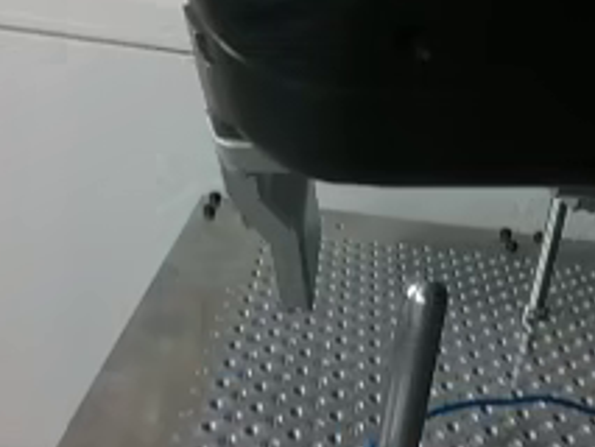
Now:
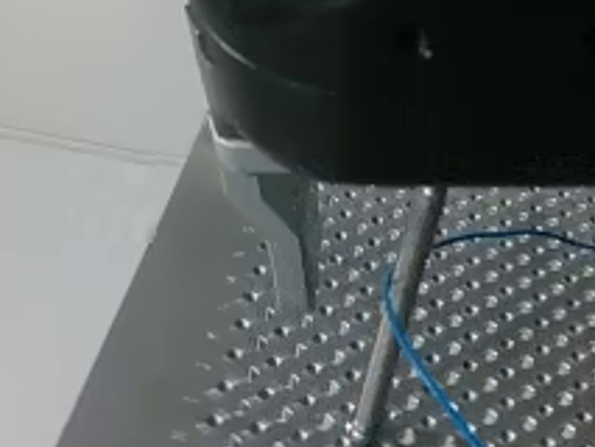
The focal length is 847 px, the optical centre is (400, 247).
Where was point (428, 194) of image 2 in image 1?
[426, 299]
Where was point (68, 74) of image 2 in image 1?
out of view
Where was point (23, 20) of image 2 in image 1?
out of view
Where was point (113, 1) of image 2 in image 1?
[25, 292]
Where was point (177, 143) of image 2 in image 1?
hidden
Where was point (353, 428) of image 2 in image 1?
out of view
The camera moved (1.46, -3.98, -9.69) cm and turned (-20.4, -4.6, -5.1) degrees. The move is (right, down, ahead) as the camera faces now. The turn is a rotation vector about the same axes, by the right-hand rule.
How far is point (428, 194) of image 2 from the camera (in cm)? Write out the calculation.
Same point in image 1: (426, 299)
Lens distortion: small
Without the rotation = (426, 299) rotated by (20.4, 4.6, 5.1) degrees = (507, -5)
Shift in y = -5 − 194 = -199 px
Pixels from centre = -5 − 247 = -252 px
Depth = (focal length × move down − pixels from centre × move ahead) ÷ shift = (847 × (-3.98) − (-252) × (-9.69)) ÷ (-199) = (-3371.06 − 2441.88) ÷ (-199) = -5812.94 ÷ (-199) = 29.2 cm
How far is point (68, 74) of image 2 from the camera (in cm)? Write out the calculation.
Same point in image 1: out of view, so can't triangulate
Depth by eye ≈ 138.4 cm
